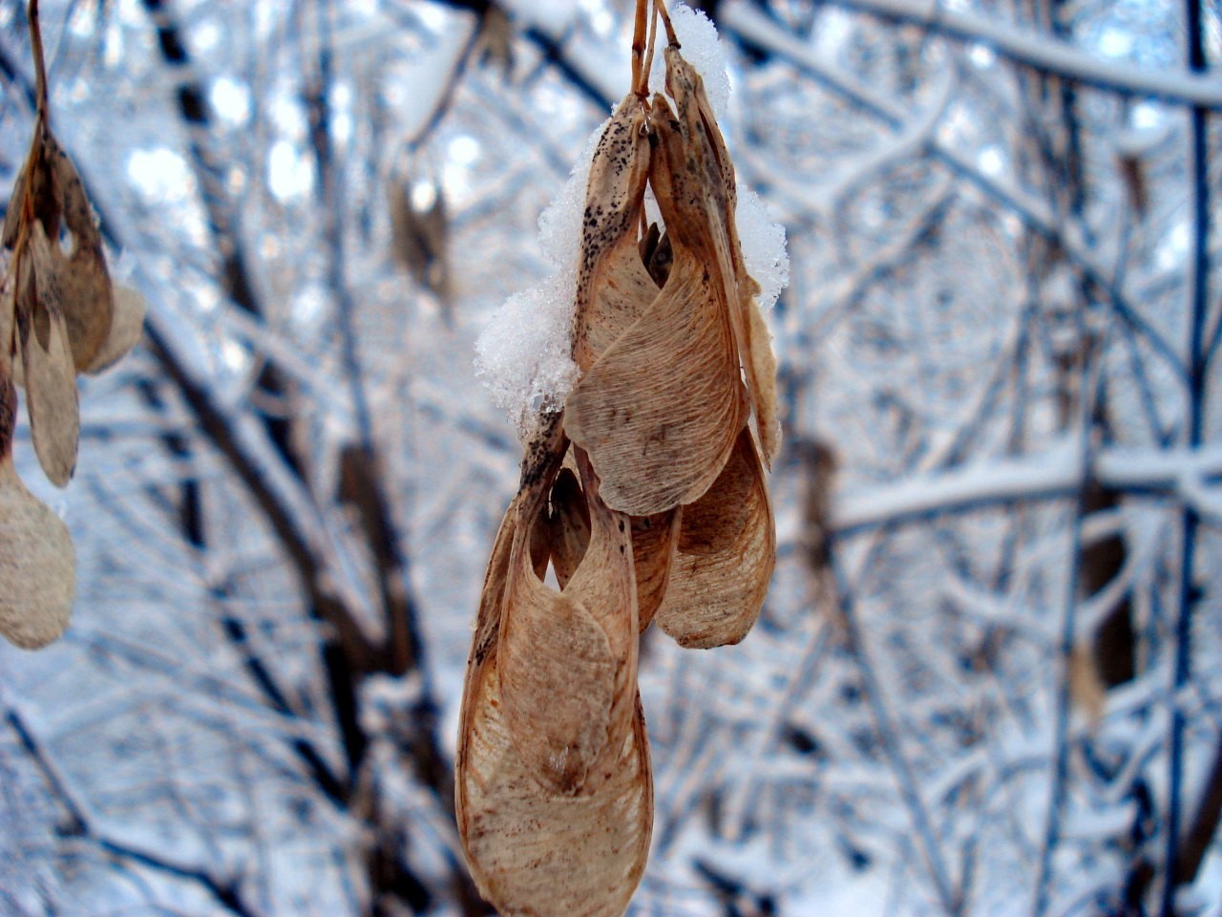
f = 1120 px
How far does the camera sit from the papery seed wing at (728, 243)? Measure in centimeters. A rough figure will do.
9 cm.
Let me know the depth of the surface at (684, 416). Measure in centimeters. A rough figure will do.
9 cm.
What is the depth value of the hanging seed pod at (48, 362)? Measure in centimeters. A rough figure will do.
11 cm.
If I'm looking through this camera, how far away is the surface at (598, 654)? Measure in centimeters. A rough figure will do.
9 cm.
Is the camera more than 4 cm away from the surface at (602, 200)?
Yes.
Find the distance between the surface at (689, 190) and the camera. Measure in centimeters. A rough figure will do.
9 cm.
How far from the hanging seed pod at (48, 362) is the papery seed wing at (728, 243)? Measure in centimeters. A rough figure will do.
7 cm.
